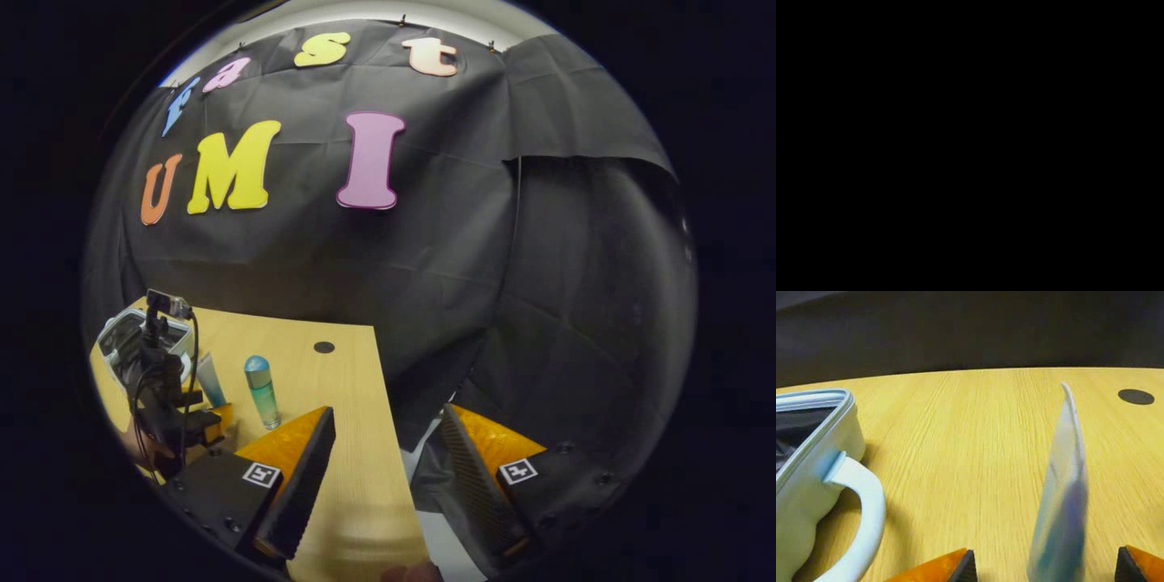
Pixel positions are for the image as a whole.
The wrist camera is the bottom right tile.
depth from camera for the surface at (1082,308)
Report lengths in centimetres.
Roughly 39.9 cm.
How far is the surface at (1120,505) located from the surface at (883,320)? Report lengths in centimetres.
Around 46.1 cm, point to point.
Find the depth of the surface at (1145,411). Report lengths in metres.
Looks like 0.315 m.
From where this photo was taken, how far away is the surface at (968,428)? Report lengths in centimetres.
It's 31.8 cm away.
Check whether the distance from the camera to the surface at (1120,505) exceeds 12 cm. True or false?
true
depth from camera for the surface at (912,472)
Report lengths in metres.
Roughly 0.264 m from the viewpoint.
